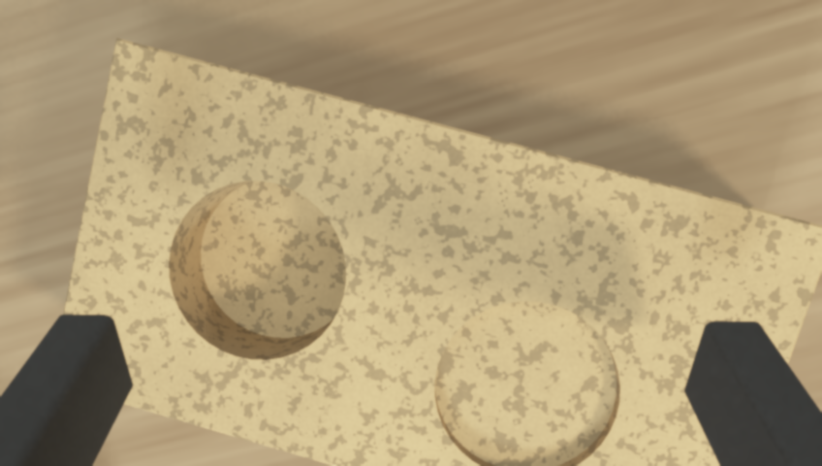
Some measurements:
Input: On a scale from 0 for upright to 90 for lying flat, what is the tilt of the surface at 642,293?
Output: Roughly 90 deg
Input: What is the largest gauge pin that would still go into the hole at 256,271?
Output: Roughly 0.037 m
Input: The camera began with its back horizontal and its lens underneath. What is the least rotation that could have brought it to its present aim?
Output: Roughly 8 deg
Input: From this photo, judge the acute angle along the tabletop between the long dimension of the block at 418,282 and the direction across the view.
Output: Roughly 15 deg
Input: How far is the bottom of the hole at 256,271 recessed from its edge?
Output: Roughly 0.016 m
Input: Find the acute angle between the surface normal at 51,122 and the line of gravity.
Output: Roughly 0 deg
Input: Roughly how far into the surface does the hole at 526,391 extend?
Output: Roughly 0.003 m
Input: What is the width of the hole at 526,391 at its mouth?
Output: Roughly 0.037 m
